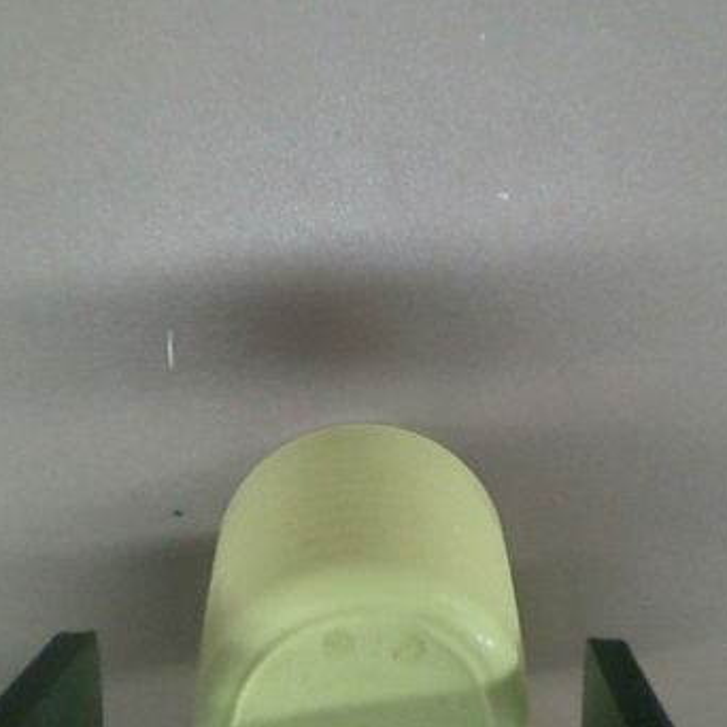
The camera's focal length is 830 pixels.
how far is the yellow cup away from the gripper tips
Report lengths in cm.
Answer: Approximately 3.4 centimeters.
